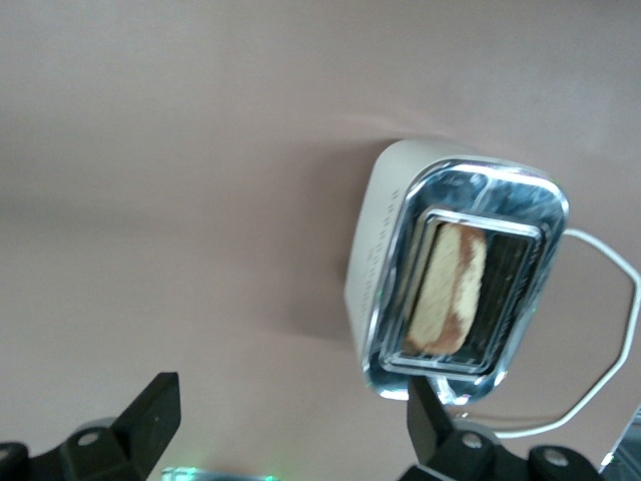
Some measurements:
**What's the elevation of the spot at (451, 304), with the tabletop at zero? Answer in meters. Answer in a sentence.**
It's 0.220 m up.

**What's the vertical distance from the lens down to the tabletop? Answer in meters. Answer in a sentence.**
It's 0.485 m up.

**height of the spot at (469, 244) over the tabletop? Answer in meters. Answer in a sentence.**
Its height is 0.201 m.

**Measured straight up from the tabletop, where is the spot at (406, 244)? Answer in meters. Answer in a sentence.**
It's 0.178 m up.

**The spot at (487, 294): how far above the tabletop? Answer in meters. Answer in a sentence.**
Its height is 0.150 m.

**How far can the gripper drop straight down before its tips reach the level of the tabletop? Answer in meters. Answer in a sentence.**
I'd estimate 0.352 m.

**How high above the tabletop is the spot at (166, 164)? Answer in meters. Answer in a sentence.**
Its height is 0.000 m.

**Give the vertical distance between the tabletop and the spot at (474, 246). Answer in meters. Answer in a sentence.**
Its height is 0.205 m.

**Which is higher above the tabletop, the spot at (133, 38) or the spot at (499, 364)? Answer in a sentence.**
It's the spot at (499, 364).

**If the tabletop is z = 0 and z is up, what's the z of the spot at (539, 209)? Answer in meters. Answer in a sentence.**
It's 0.179 m up.

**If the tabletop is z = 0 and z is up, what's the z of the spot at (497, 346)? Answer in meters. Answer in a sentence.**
It's 0.174 m up.

